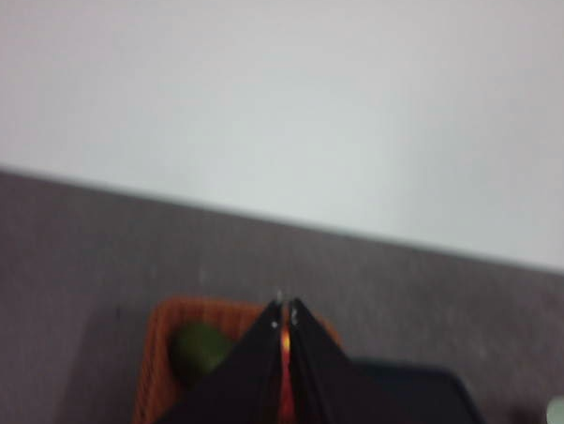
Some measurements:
Prompt: What's the range from the camera to the surface at (476,181)? (in mm) Roughly is fine. Return JSON.
Response: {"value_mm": 815}

Prompt: Check whether the distance from the camera to the surface at (56,22) is below 820 mm. Return JSON.
Response: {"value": true}

Prompt: How far off is the surface at (172,1) from whoever took this picture? (in mm) Roughly is fine. Return JSON.
Response: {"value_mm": 587}

Prompt: Which one is closer to the lens, the surface at (184,271) or the surface at (216,317), in this image? Return JSON.
Response: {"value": "surface at (216,317)"}

